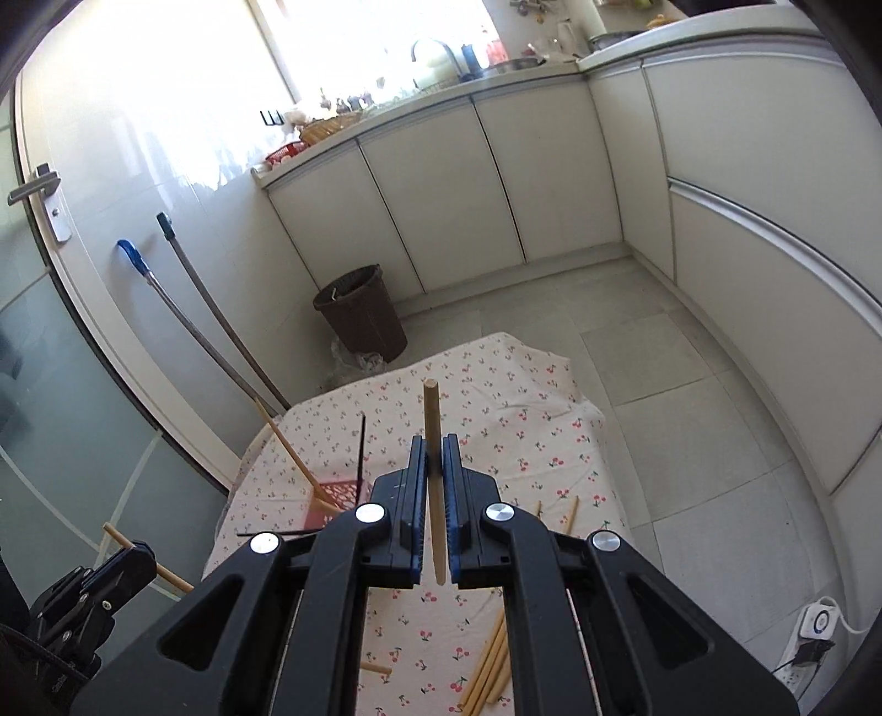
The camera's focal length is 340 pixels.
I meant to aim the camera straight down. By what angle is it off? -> 55°
